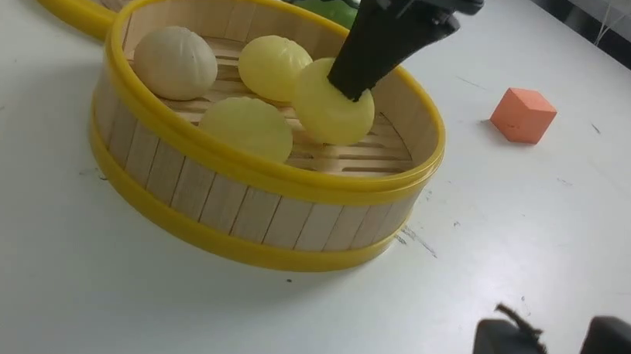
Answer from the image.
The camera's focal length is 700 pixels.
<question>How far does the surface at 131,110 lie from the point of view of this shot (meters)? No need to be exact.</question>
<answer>0.38 meters</answer>
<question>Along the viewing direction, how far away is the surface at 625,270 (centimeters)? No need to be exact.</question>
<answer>54 centimeters</answer>
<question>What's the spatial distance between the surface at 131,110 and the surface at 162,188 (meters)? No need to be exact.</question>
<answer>0.05 meters</answer>
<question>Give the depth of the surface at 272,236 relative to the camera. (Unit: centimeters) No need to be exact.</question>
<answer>39 centimeters</answer>
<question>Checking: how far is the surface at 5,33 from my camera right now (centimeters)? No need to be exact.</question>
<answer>49 centimeters</answer>
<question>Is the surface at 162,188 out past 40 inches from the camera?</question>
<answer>no</answer>
